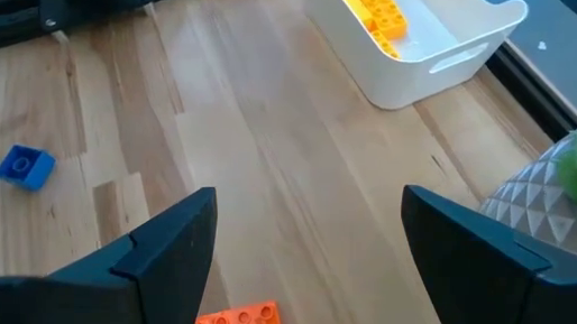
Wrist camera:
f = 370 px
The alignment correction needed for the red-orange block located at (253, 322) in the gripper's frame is 3cm left and 15cm down.
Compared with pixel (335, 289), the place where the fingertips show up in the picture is higher.
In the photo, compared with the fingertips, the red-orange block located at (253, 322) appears lower.
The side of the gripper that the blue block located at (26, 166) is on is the left.
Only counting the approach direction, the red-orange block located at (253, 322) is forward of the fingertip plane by 10cm.
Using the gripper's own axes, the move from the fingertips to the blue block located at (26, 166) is 23cm left, 8cm down and 19cm forward.
